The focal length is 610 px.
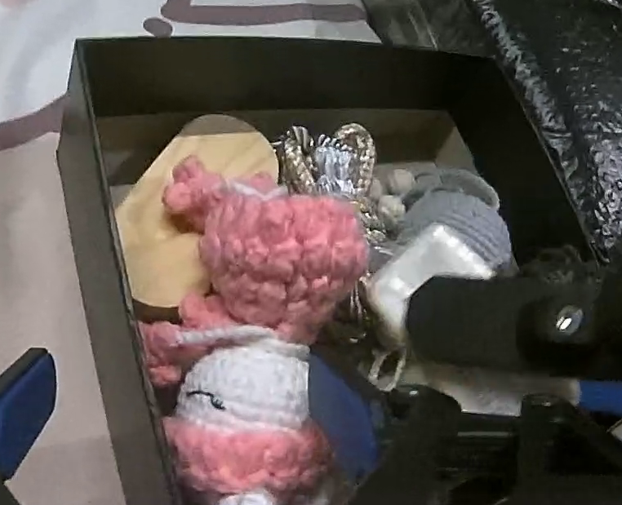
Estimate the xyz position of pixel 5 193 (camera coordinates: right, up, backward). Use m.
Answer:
(-0.115, 0.022, -0.208)

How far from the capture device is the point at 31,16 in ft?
0.801

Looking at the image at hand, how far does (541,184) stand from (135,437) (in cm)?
20.0

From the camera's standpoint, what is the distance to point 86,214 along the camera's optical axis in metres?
0.184

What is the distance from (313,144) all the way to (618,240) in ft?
0.489

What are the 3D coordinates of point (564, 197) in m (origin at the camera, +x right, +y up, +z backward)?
(0.113, 0.022, -0.252)

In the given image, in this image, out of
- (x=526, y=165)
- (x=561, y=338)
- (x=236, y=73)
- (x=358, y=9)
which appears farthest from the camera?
(x=358, y=9)

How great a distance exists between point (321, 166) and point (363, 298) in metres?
0.057

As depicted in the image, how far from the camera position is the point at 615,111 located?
28.2 cm

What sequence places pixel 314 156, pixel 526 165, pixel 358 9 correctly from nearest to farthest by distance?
pixel 314 156, pixel 526 165, pixel 358 9

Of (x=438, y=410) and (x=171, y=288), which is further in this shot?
(x=171, y=288)

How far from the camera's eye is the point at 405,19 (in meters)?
0.322

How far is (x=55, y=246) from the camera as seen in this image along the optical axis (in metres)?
0.210

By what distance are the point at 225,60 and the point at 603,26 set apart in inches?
9.03

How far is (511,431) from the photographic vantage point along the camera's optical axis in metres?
0.093

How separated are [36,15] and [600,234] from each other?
0.277 m

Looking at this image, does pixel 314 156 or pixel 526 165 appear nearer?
pixel 314 156

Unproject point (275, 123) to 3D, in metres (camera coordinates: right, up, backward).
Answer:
(-0.014, 0.054, -0.252)

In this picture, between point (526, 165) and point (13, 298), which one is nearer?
point (13, 298)

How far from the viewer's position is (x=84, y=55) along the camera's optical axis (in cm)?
17.8

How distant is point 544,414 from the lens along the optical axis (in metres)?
0.098

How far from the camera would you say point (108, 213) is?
158mm

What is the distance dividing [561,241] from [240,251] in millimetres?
158
